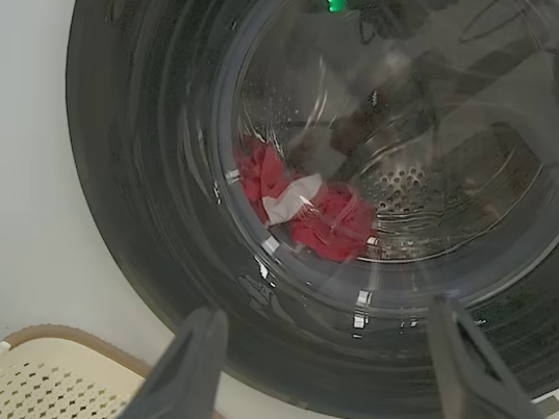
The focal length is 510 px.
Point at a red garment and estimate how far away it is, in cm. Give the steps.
Position in the image: (334, 225)
Edges: (314, 251), (361, 198)
Span in pixels = √((361 − 314)² + (251 − 198)²) = 71 px
True span ≈ 6.8 cm
Distance from the camera = focal length × true span ÷ span in pixels = 510 × 6.8 ÷ 71 = 48.8 cm
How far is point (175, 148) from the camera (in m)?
0.384
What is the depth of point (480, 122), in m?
0.417
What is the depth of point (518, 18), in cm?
35.8
